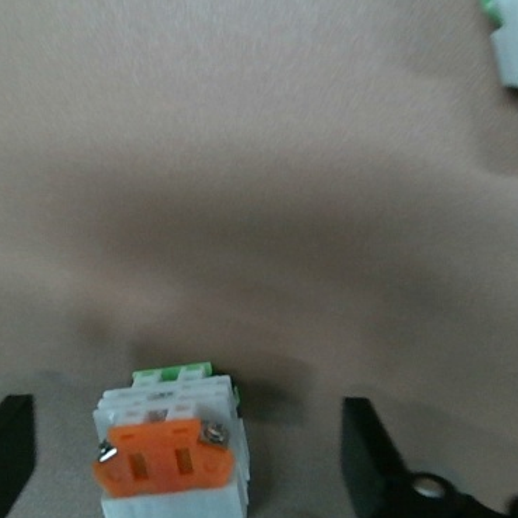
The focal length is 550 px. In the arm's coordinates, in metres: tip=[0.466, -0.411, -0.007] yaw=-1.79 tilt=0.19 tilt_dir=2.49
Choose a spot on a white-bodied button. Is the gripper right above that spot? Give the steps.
White-bodied button: at (170, 473)
Where the gripper would land: (189, 411)
Error right in the picture ≈ 0.000 m
Error up in the picture ≈ 0.002 m
Picture right, in the arm's axes = (cos(yaw), sin(yaw)) = (cos(-1.79), sin(-1.79)) = (-0.217, -0.976)
Picture up, in the arm's axes = (-sin(yaw), cos(yaw)) = (0.976, -0.217)
Move = error right × picture right + error up × picture up = 0.000 × (-0.217, -0.976) + 0.002 × (0.976, -0.217) = (0.002, 0.000) m
Target = tip + move = (0.466, -0.411) + (0.002, 0.000) = (0.468, -0.411) m
Length of the move = √(0.002² + 0.000²) = 0.002 m
Lined up (within 0.02 m)? 0.002 < 0.02, so yes
